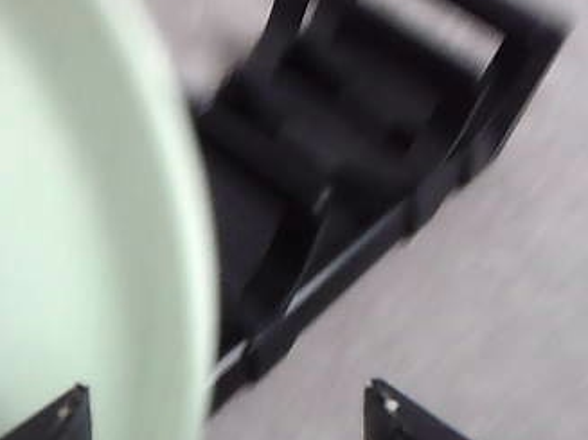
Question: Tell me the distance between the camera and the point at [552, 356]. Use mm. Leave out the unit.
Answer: 352

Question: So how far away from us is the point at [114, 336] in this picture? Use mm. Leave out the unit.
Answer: 177

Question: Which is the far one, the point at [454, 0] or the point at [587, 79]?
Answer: point at [587, 79]

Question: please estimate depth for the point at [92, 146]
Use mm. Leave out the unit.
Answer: 169

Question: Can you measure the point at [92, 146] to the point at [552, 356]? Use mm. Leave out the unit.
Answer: 248

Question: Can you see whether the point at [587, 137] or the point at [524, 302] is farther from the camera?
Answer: point at [587, 137]

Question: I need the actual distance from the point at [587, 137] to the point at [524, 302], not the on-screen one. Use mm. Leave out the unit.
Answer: 140

